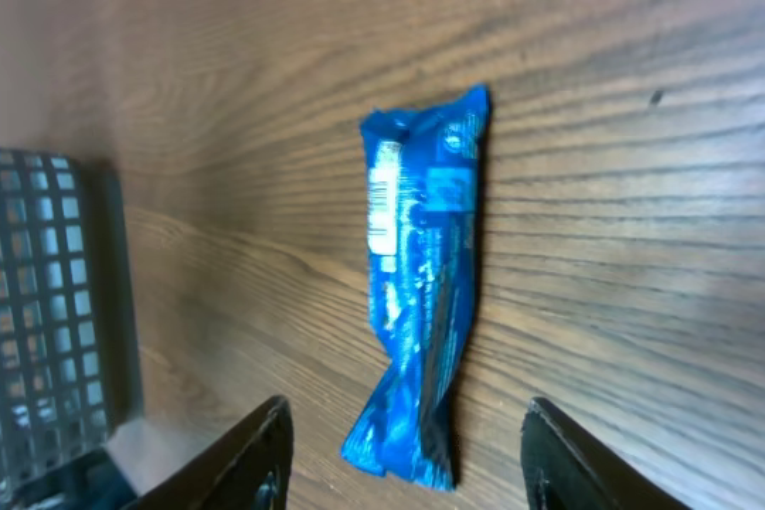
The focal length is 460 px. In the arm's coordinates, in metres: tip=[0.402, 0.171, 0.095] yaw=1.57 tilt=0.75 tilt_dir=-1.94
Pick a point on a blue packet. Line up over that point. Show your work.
Blue packet: pixel (420, 142)
Spot straight below the gripper: (594, 305)
Offset right in the image ~ -0.068 m
Offset up in the image ~ 0.062 m
Image right, in the arm's axes = (cos(yaw), sin(yaw)) = (cos(1.57), sin(1.57)) = (0.001, 1.000)
Image up, in the arm's axes = (-sin(yaw), cos(yaw)) = (-1.000, 0.001)
Move = offset right * image right + offset up * image up = -0.068 * (0.001, 1.000) + 0.062 * (-1.000, 0.001) = (-0.062, -0.068) m
New position = tip + move = (0.402, 0.171) + (-0.062, -0.068) = (0.340, 0.103) m
Length of the move = sqrt((-0.062)**2 + (-0.068)**2) = 0.092 m
Lined up before the move (within 0.02 m)? 0.092 >= 0.02, so no
